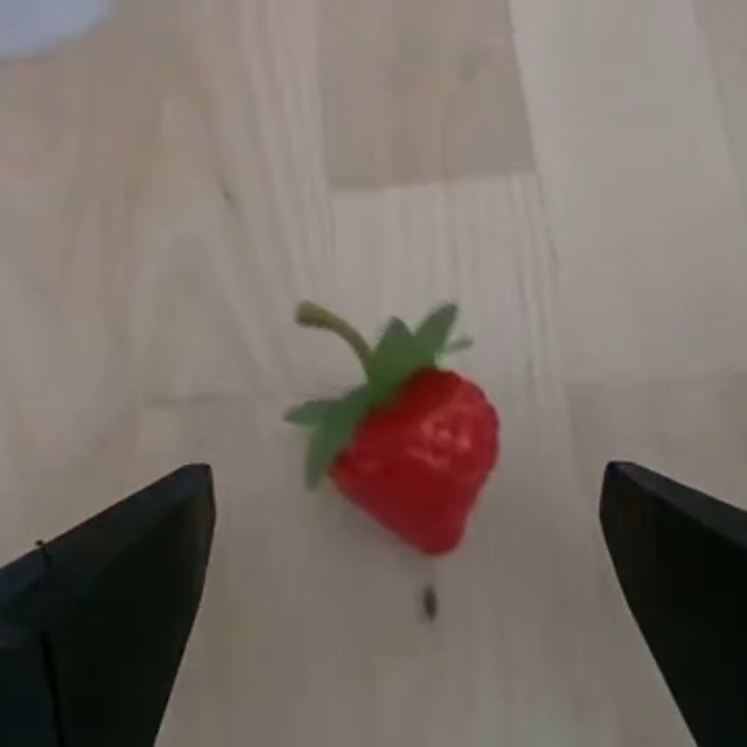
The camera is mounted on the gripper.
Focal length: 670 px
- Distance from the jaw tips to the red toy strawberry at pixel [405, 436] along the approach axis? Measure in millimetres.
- 11 millimetres ahead.
